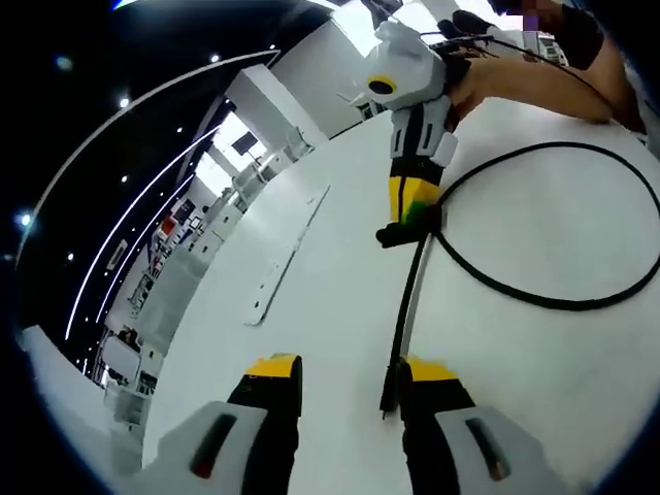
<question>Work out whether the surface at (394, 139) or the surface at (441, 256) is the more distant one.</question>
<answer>the surface at (394, 139)</answer>
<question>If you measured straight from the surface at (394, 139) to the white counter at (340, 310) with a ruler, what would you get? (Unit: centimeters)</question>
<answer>18.6 centimeters</answer>
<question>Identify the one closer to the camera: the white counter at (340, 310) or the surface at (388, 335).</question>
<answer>the surface at (388, 335)</answer>
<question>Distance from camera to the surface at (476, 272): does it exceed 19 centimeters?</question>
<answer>no</answer>
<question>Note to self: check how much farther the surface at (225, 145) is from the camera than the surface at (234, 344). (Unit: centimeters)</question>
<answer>516.9 centimeters</answer>
